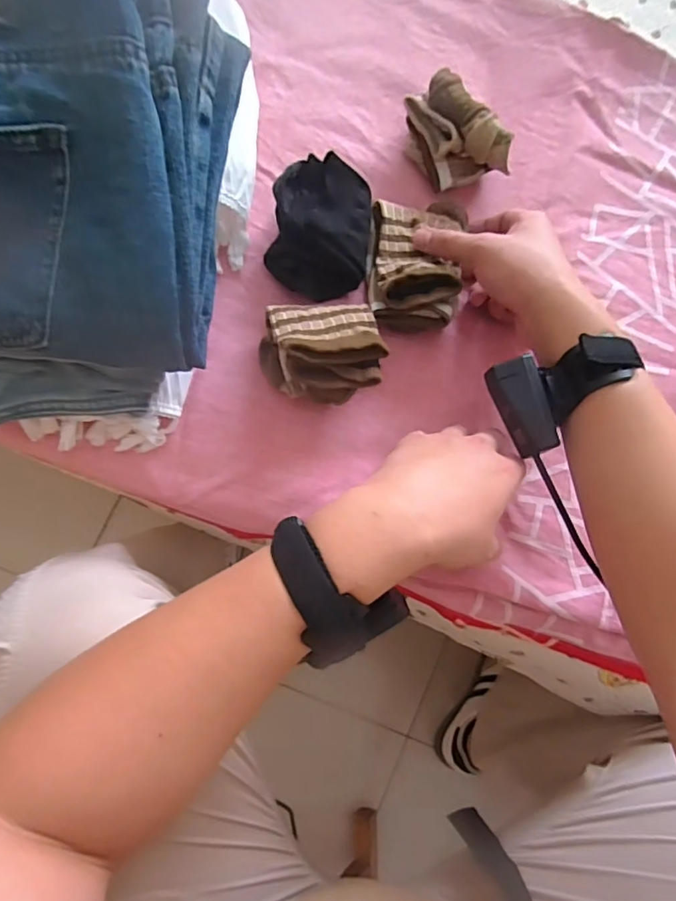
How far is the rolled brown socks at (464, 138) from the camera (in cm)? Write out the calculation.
Endpoints: (432, 76), (509, 173)
Physical span ≈ 10.5 cm
Apparent span = √((509 - 432)² + (173 - 76)²) = 124 px
Focal length ≈ 530 px
Distance = focal length × physical span / apparent span = 530 × 10.5 / 124 = 44.9 cm
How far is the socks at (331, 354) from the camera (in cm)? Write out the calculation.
Endpoints: (258, 354), (388, 354)
Physical span ≈ 10.0 cm
Apparent span = 388 - 258 = 130 px
Distance = focal length × physical span / apparent span = 530 × 10.0 / 130 = 40.8 cm
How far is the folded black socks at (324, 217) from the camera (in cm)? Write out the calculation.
Endpoints: (313, 154), (313, 302)
Physical span ≈ 12.0 cm
Apparent span = 302 - 154 = 148 px
Distance = focal length × physical span / apparent span = 530 × 12.0 / 148 = 43.0 cm
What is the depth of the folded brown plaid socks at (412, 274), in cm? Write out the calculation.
Endpoints: (414, 208), (414, 332)
Physical span ≈ 10.2 cm
Apparent span = 332 - 208 = 124 px
Distance = focal length × physical span / apparent span = 530 × 10.2 / 124 = 43.6 cm
